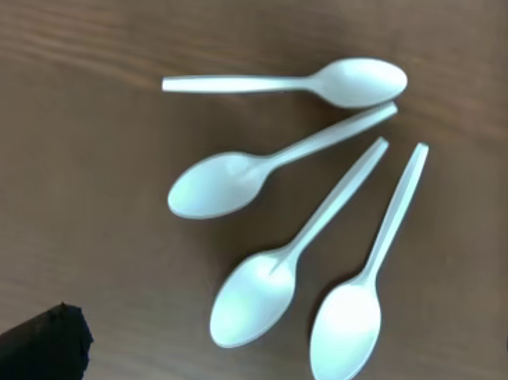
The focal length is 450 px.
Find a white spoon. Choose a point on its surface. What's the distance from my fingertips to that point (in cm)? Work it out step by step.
Where the fingertips would meet: at (289, 330), depth: about 9.5 cm
White spoon: at (356, 81), depth: about 31.7 cm
Forward = object depth - fingertip depth = 31.7 - 9.5 = 22.2 cm
Right of the fingertips: about 4.5 cm
Down from the fingertips: about -9.6 cm
Total distance = sqrt(forward^2 + right^2 + down^2) = sqrt(22.2^2 + 4.5^2 + (-9.6)^2) = 24.6 cm
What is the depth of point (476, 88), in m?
0.334
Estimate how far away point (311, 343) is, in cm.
26.2
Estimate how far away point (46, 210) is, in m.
0.281
